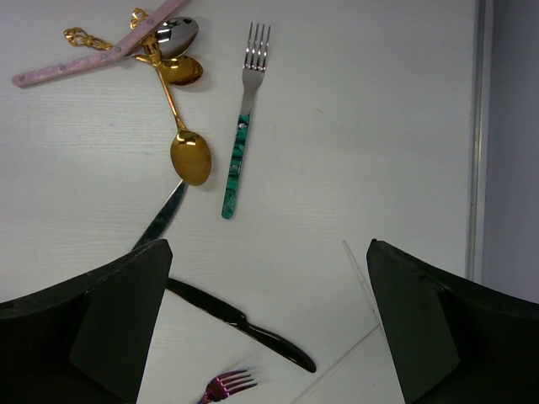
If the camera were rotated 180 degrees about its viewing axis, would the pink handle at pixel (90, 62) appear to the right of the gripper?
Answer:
Yes
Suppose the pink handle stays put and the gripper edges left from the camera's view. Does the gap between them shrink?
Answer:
Yes
